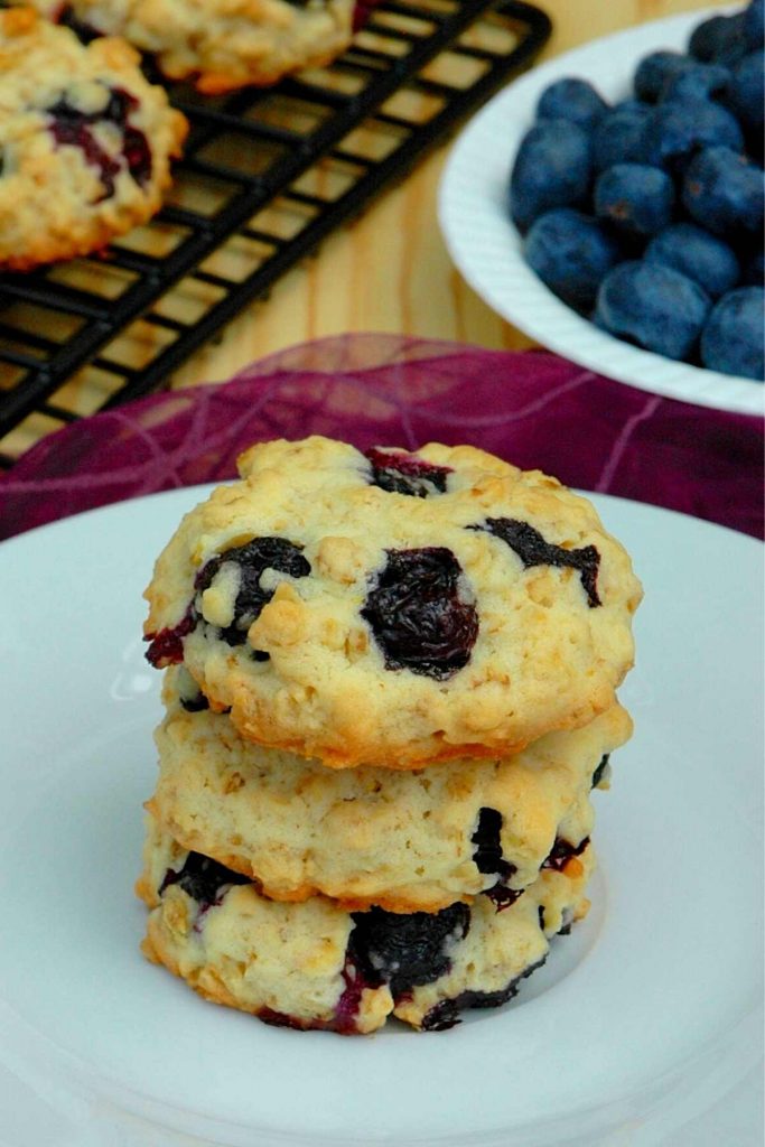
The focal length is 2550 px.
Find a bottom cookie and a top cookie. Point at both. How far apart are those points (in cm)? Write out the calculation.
Bottom cookie: pixel (346, 945), depth ≈ 33.1 cm
Top cookie: pixel (395, 603), depth ≈ 31.4 cm
Difference in the image plane ≈ 4.5 cm
Depth difference = 33.1 − 31.4 = 1.7 cm
Straight-line distance = √(difference in the image plane² + depth difference²) = √(4.5² + 1.7²) = 4.8 cm
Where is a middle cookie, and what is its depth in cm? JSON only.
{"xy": [375, 813], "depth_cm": 32.1}
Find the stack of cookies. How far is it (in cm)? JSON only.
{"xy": [381, 730], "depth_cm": 30.7}
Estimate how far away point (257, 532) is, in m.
0.328
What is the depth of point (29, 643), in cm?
37.7
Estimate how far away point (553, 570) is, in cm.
32.7
